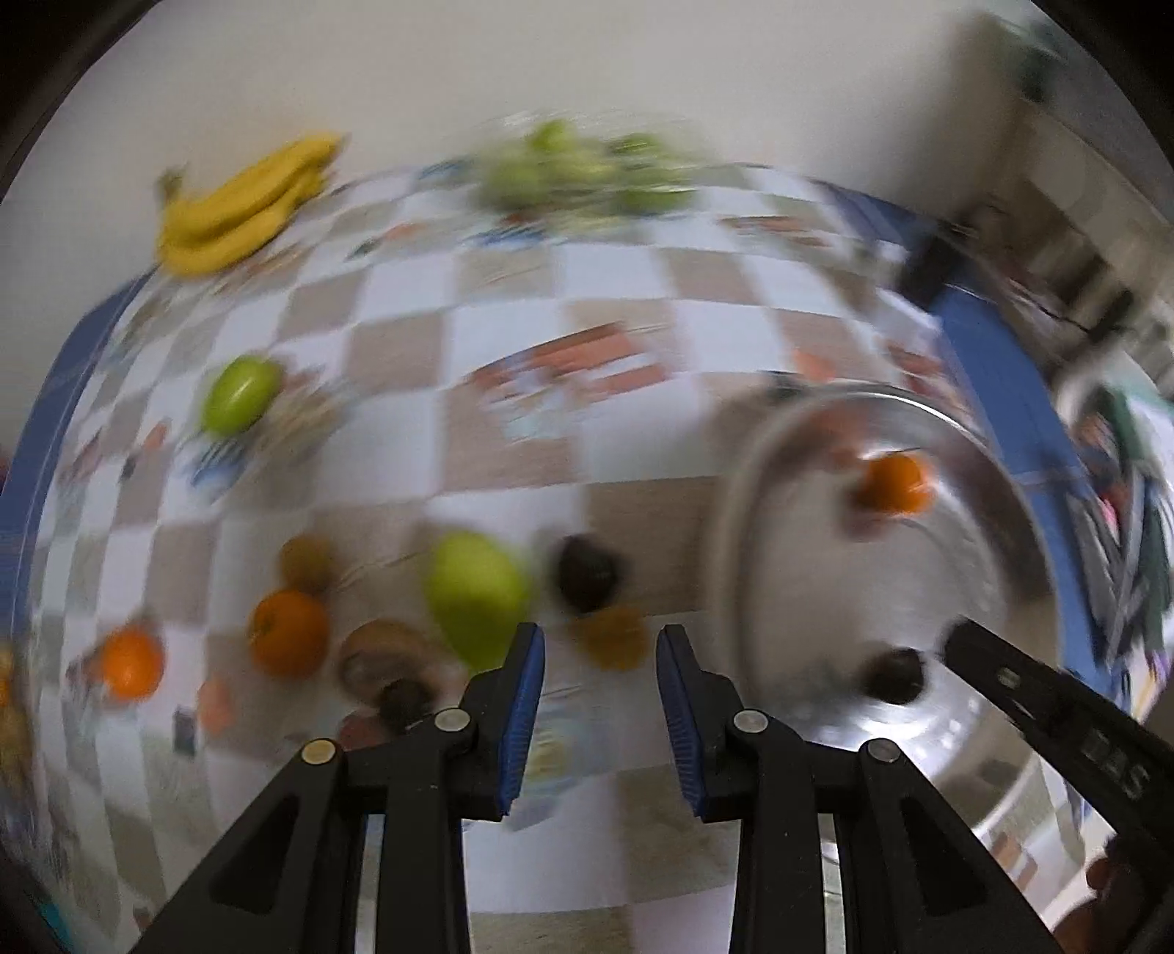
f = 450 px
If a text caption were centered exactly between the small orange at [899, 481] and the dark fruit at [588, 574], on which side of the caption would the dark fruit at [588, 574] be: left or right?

left

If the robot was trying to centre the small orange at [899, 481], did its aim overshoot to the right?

no

